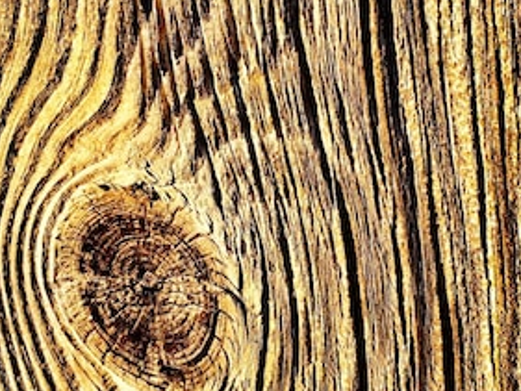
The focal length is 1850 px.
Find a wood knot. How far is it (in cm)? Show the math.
Pixel: (141, 284)
Edges: (88, 193), (199, 378)
Size in the image = √((199 - 88)² + (378 - 193)²) = 216 px
Real size ≈ 4.0 cm
Depth = focal length × real size / size in the image = 1850 × 4.0 / 216 = 34.3 cm
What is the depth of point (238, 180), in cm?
34.3
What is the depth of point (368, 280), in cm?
34.9
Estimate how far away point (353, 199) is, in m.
0.346
